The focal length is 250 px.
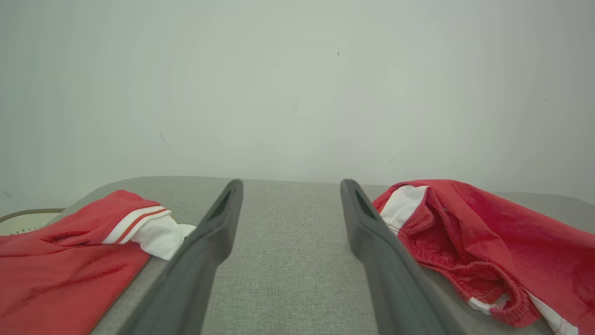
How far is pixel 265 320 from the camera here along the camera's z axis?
0.200m

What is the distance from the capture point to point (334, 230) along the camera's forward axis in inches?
12.20

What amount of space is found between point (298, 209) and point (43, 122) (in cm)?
63.2

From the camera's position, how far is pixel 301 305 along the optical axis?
0.214 m

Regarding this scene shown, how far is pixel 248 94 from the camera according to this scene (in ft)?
1.757

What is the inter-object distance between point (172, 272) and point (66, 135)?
0.698 metres

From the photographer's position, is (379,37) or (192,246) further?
(379,37)

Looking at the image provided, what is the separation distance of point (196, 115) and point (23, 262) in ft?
1.369

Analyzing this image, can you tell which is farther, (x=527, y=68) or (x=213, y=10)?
(x=527, y=68)

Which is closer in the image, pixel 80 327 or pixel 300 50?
pixel 80 327

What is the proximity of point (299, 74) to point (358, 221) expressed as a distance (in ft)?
1.642

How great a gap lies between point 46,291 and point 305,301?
0.205m

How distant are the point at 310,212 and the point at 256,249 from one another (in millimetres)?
102

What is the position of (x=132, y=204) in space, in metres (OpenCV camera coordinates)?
(-0.159, 0.036, 0.228)

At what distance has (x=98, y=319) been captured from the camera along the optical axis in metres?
0.180

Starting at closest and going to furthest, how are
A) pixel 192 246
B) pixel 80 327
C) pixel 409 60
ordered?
pixel 192 246
pixel 80 327
pixel 409 60

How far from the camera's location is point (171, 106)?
0.530 metres

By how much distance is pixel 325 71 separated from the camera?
53.3cm

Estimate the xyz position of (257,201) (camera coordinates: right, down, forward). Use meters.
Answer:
(-0.059, 0.050, 0.362)

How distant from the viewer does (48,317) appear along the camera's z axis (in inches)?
6.42

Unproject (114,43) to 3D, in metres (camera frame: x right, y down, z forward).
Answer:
(-0.380, -0.258, 0.475)

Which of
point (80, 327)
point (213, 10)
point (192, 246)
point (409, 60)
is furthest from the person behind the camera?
point (409, 60)

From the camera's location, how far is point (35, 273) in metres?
0.170
